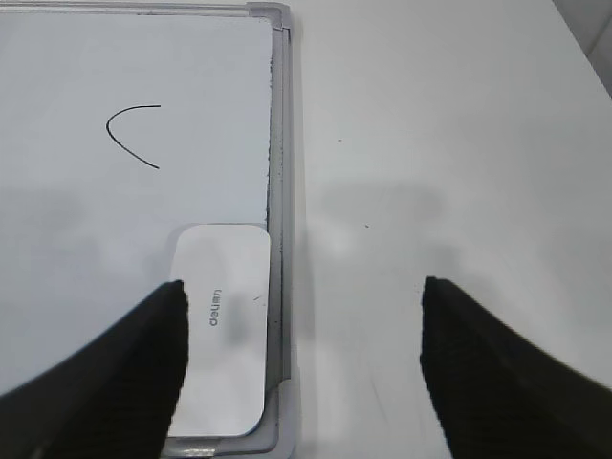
Prompt: find the forward offset of the white eraser at pixel (225, 320) from the fingertips along the approach axis
Response: 0.146 metres from the fingertips.

Prompt: Up-down offset from the TCP line to the white eraser at pixel (225, 320), per the wrist camera?
Response: Estimate: 0.114 metres down.

Prompt: Align with the white eraser at pixel (225, 320): left or right?
Response: Looks like left.

